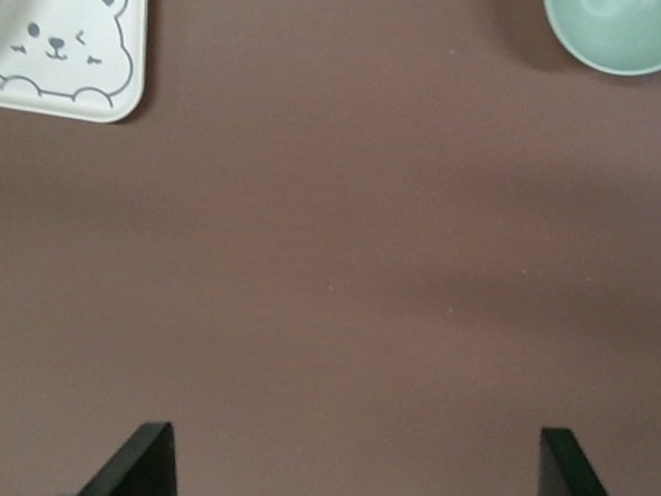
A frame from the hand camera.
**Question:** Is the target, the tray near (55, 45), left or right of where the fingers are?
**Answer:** Left.

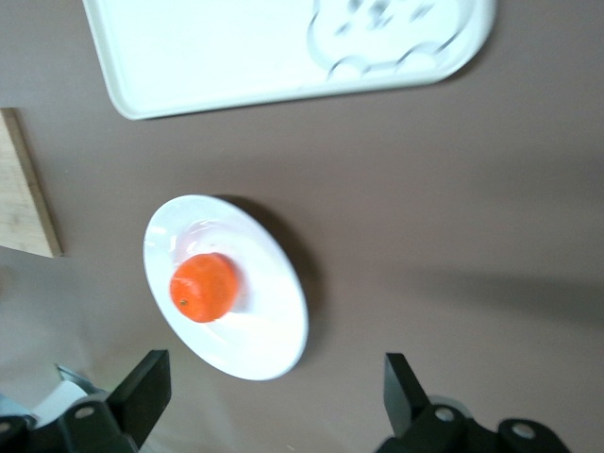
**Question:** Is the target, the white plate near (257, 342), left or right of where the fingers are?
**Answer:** Left.

